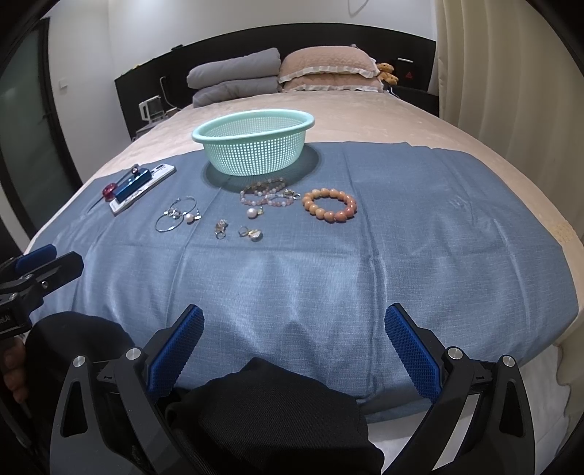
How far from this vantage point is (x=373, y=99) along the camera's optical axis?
2.904 ft

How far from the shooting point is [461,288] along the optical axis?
0.172 meters

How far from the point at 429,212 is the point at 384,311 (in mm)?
158

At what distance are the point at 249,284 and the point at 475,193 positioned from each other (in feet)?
1.202

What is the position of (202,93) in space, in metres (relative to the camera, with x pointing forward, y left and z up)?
(1.185, 0.597, 1.002)

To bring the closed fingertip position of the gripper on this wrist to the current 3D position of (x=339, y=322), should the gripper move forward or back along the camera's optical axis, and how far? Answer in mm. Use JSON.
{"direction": "forward", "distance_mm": 47}

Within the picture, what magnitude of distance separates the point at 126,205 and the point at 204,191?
18.1cm

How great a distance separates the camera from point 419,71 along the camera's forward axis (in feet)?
4.094

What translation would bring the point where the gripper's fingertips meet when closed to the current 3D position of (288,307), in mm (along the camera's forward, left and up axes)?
(58, 3, -19)

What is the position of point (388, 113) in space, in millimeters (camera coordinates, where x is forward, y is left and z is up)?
(656, -351, 464)

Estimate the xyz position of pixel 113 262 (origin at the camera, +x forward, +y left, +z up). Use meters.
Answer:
(0.239, 0.244, -0.027)

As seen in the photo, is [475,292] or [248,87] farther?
[248,87]

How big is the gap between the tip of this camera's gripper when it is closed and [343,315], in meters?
0.071

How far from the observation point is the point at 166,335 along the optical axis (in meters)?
0.076

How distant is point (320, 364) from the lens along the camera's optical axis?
0.161m

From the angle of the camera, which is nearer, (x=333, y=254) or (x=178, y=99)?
(x=333, y=254)

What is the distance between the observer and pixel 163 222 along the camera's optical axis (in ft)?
0.934

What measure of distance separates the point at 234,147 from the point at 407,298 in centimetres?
27.6

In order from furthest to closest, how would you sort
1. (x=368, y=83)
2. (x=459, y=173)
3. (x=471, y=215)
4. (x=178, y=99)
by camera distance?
(x=178, y=99) → (x=368, y=83) → (x=459, y=173) → (x=471, y=215)

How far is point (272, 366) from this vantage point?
141 millimetres

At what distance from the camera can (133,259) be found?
23.9 centimetres

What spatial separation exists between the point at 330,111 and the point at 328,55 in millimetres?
897

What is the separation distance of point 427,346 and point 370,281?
130mm

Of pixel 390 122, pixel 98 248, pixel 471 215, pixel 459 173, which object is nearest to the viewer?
pixel 471 215

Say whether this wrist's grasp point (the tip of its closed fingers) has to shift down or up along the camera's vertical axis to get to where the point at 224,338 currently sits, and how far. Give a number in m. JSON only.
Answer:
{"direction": "down", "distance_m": 0.045}

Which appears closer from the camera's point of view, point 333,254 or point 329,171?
point 333,254

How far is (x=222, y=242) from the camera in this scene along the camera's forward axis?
24.4 centimetres
